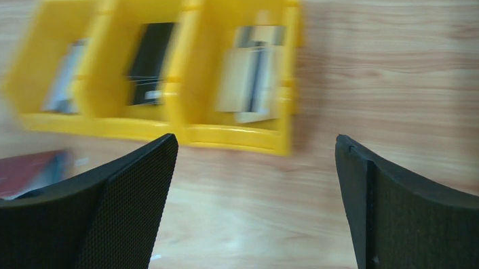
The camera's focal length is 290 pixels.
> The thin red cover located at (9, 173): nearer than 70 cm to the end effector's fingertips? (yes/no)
yes
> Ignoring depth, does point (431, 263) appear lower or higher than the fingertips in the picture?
lower
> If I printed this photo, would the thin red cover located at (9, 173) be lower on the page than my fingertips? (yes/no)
yes
